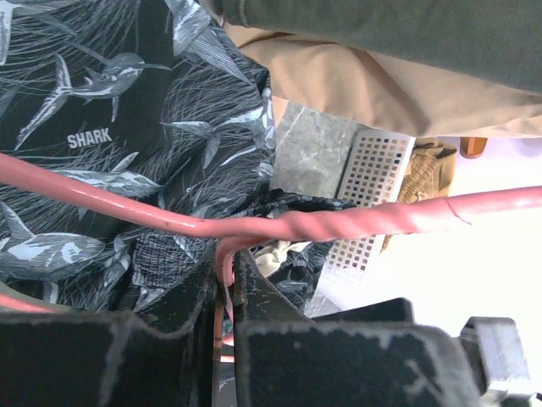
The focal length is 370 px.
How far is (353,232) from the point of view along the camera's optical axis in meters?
0.089

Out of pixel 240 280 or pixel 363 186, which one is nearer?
pixel 240 280

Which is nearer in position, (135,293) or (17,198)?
(17,198)

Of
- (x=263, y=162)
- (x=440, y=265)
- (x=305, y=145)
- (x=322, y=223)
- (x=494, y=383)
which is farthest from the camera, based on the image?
(x=440, y=265)

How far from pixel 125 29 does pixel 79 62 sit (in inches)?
1.32

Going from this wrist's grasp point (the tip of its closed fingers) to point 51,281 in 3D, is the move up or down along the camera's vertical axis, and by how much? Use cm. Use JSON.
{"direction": "down", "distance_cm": 3.2}

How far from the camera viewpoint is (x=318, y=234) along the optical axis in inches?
3.57

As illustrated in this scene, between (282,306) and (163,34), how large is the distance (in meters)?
0.196

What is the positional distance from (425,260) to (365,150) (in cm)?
34.4

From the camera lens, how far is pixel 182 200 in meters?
0.303

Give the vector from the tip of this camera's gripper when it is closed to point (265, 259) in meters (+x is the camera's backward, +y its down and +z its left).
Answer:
(-0.212, 0.037, -0.010)

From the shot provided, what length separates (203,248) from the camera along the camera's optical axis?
0.274m

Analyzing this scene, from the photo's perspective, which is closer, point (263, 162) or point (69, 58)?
point (69, 58)

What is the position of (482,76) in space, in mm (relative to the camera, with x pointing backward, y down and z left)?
(-220, -74, -123)

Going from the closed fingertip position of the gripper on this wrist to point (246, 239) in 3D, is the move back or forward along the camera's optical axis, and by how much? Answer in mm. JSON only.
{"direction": "back", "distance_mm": 49}

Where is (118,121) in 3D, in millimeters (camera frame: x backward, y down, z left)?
(-225, -52, 97)

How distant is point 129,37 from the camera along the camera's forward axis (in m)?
0.213

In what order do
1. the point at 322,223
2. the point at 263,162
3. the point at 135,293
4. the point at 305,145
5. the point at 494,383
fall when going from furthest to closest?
the point at 305,145 > the point at 263,162 > the point at 135,293 > the point at 494,383 > the point at 322,223

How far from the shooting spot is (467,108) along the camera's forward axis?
256 millimetres

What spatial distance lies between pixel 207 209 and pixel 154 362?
29.1 cm

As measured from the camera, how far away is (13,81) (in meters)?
0.188

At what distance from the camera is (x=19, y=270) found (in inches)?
8.59

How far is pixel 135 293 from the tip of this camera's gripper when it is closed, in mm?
146

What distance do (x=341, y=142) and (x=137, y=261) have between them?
0.422 metres

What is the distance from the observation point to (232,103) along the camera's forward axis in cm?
27.3

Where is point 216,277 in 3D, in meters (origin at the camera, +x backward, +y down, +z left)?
(-0.105, 0.021, 0.016)

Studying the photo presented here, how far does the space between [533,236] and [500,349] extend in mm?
639
